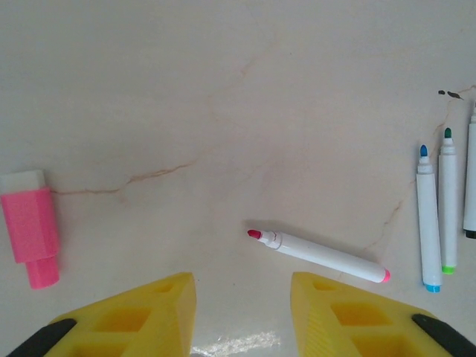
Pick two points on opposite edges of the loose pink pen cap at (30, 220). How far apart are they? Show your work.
Actual span ≈ 4.2 cm
Opposite edges: (20, 172), (46, 287)
Span in pixels = √((46 − 20)² + (287 − 172)²) = 118 px
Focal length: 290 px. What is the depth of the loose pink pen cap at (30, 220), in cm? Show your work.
Distance from the camera = focal length × actual span / span in pixels = 290 × 4.2 / 118 = 10.3 cm
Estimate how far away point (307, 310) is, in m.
0.073
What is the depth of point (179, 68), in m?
0.122
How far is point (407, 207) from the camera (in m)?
0.171
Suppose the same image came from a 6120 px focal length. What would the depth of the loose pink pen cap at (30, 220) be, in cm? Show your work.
Distance from the camera = focal length × actual span / span in pixels = 6120 × 4.2 / 118 = 217.8 cm
